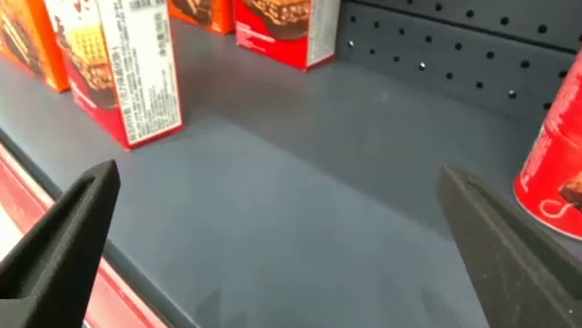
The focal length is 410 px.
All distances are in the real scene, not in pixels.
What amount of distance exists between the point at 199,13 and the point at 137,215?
0.322 m

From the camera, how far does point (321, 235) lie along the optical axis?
25.4 centimetres

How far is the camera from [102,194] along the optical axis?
0.106m

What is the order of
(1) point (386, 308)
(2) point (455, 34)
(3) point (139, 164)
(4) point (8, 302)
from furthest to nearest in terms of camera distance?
(2) point (455, 34) > (3) point (139, 164) > (1) point (386, 308) > (4) point (8, 302)

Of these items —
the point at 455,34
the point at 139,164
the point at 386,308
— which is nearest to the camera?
the point at 386,308

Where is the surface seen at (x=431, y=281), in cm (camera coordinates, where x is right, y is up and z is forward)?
(7.7, -6.5, 23.3)

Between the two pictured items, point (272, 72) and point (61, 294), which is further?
point (272, 72)

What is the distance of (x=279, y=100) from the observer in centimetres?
38.0

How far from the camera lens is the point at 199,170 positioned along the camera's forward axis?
0.294 meters

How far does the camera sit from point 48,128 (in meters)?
0.327

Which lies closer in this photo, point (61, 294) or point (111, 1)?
point (61, 294)

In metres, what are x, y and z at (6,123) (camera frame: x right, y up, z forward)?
(-0.241, 0.035, 0.329)

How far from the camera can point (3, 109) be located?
348mm

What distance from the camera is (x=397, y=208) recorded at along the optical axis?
0.275m

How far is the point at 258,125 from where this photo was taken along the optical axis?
1.131 feet

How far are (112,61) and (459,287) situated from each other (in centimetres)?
25.1

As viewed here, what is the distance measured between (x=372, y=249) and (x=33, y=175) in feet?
0.818

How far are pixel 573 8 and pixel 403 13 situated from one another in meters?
0.130

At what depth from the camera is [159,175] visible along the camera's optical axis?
0.287 m

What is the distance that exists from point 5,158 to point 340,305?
0.854ft

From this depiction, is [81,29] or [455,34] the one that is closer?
[81,29]

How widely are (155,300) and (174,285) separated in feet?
0.041

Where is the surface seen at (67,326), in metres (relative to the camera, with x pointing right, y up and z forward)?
(-0.047, -0.034, 0.081)
